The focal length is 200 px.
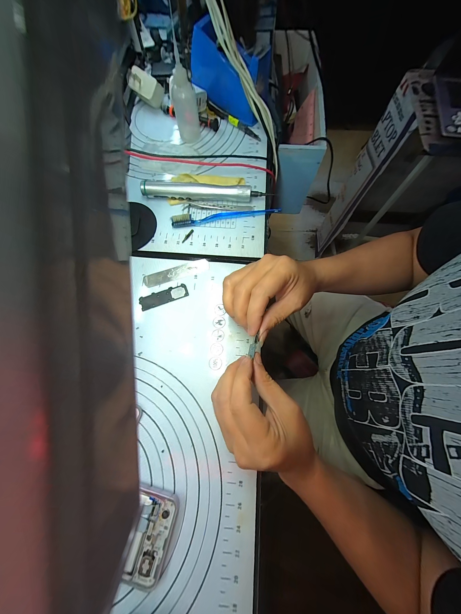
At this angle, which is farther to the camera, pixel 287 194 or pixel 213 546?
pixel 287 194

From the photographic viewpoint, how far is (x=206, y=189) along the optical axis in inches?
12.52

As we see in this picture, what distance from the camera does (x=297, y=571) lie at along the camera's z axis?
0.448 m

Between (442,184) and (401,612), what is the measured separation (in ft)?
3.750

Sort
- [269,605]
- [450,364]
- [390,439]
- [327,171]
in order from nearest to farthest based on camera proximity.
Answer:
[450,364], [390,439], [269,605], [327,171]

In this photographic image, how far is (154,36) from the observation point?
422mm

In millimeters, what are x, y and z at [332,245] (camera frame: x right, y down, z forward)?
(504, -301, 1004)

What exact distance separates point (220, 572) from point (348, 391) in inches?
10.46

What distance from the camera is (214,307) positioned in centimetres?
28.5

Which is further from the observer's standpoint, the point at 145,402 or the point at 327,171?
the point at 327,171

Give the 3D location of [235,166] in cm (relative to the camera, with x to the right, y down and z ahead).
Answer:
(0.8, -23.1, 33.5)

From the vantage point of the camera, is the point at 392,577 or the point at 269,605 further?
the point at 269,605

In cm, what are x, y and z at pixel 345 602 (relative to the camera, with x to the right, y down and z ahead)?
(23.0, 59.1, 40.7)

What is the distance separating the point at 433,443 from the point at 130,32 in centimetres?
76.9

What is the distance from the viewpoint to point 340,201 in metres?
0.851

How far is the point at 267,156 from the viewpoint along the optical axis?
1.162 ft

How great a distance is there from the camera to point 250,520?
0.218 meters

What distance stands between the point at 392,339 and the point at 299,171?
1.238 ft

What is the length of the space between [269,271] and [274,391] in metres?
0.123

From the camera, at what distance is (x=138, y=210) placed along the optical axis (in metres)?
0.323

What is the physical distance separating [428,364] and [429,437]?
0.070 meters

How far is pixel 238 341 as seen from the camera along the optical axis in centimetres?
27.2

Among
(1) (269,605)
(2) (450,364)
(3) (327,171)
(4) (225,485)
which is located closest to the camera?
(2) (450,364)
